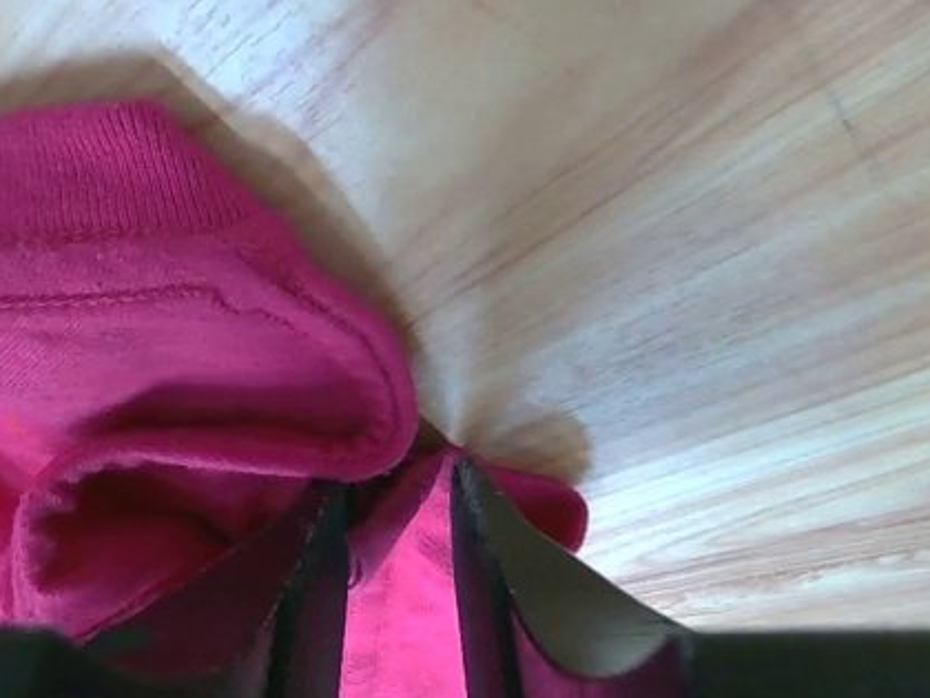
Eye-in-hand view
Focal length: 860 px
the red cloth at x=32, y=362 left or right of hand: left
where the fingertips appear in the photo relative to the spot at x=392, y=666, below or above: above
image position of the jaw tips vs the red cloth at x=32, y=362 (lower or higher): lower
